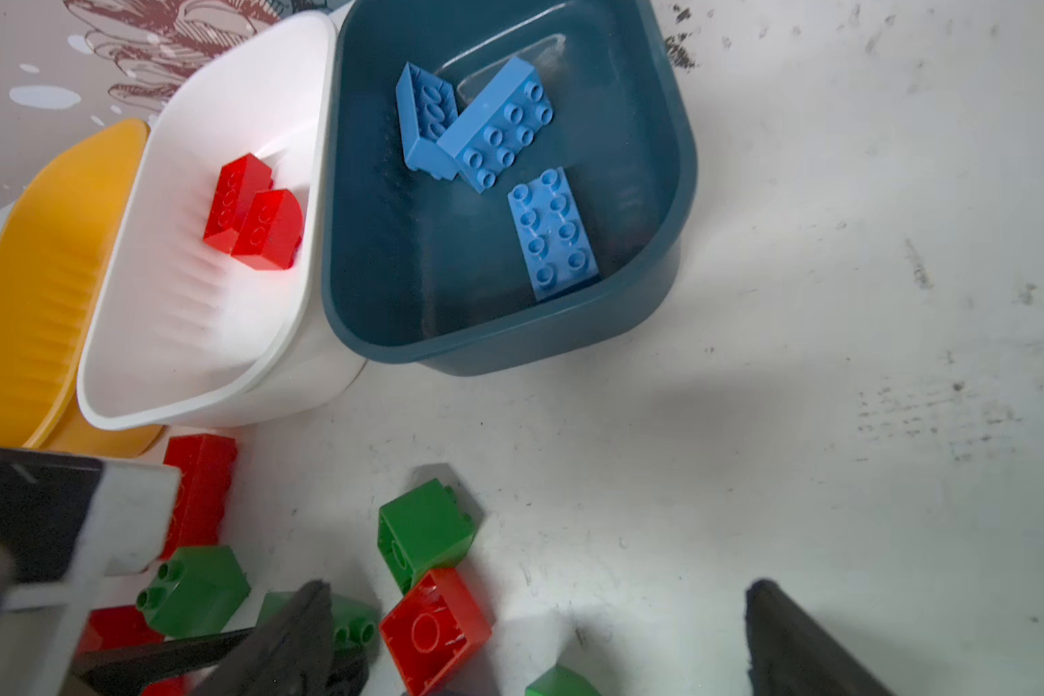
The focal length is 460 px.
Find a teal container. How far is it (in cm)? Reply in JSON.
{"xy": [480, 1], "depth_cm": 29.0}
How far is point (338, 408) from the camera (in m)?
0.27
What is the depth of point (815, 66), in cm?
22.5
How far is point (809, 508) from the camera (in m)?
0.17
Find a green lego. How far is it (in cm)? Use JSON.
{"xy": [425, 530], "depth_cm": 19.6}
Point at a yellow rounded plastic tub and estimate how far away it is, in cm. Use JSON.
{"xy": [6, 388], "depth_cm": 34.1}
